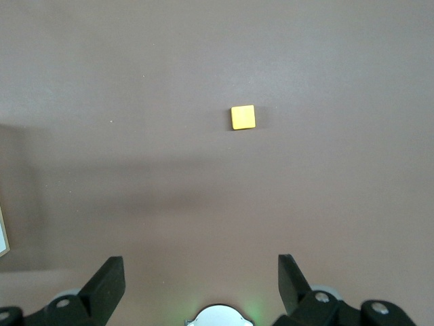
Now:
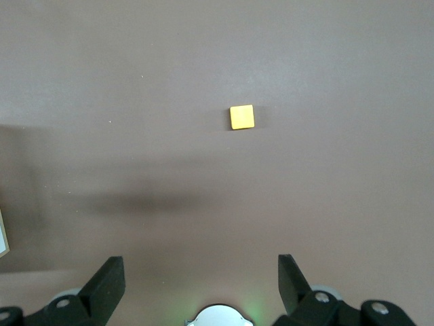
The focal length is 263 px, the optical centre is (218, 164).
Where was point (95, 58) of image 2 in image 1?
[96, 58]
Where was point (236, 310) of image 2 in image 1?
[236, 310]
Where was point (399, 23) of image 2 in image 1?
[400, 24]
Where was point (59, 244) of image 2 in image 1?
[59, 244]
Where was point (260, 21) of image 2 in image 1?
[262, 22]
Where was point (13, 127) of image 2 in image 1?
[14, 126]
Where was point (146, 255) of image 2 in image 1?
[147, 254]
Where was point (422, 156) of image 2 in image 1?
[422, 157]
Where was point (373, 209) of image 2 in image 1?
[374, 209]
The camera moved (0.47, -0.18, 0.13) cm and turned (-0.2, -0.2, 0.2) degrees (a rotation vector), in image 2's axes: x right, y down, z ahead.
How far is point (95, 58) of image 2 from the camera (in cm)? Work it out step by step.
In image 1: (96, 58)
Lens distortion: small
With the camera's turn undone = (96, 58) rotated by (0.2, 0.2, -0.2) degrees = (97, 58)
Parallax in x = 97 - 95 = 2 px, too small to triangulate
Depth by eye ≈ 62.1 cm
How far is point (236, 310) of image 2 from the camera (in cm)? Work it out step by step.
In image 1: (236, 310)
Lens distortion: small
With the camera's turn undone = (236, 310) rotated by (0.2, 0.2, -0.2) degrees = (237, 309)
Parallax in x = 237 - 236 = 1 px, too small to triangulate
Depth by eye ≈ 73.4 cm
